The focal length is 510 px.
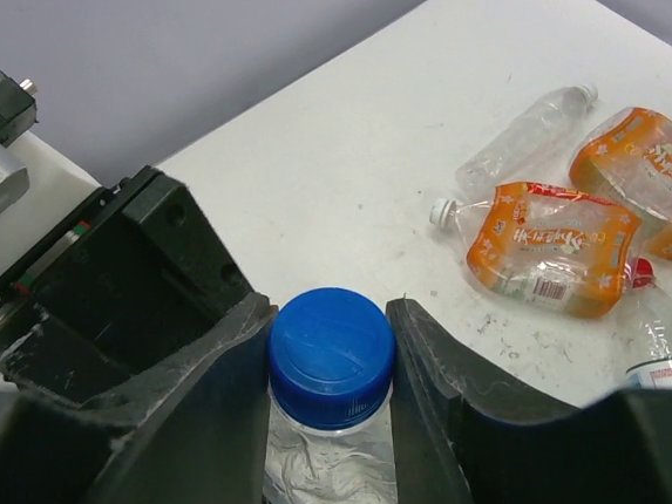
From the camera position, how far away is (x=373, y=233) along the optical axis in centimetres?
58.1

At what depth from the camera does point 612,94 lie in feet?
2.031

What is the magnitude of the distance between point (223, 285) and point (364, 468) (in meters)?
0.326

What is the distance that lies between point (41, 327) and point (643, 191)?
1.703ft

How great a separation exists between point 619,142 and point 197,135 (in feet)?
1.764

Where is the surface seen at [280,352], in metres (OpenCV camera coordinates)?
(-0.012, 0.022, 0.114)

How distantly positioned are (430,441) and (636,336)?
468 mm

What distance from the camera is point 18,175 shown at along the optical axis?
0.427 feet

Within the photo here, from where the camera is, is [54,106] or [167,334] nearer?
[167,334]

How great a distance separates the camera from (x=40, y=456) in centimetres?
3.8

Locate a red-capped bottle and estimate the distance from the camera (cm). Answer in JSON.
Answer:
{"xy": [657, 344], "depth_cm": 42.7}

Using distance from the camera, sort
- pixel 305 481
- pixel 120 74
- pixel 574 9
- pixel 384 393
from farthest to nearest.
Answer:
pixel 574 9 → pixel 120 74 → pixel 305 481 → pixel 384 393

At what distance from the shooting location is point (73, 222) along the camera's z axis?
17.4cm

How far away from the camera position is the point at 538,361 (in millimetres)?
490

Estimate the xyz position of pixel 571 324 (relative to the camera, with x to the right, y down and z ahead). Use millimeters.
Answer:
(234, 71, 502)

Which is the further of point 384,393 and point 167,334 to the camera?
point 167,334

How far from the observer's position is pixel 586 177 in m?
0.520

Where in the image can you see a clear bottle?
(525,141)

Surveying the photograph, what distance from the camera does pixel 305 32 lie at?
712mm
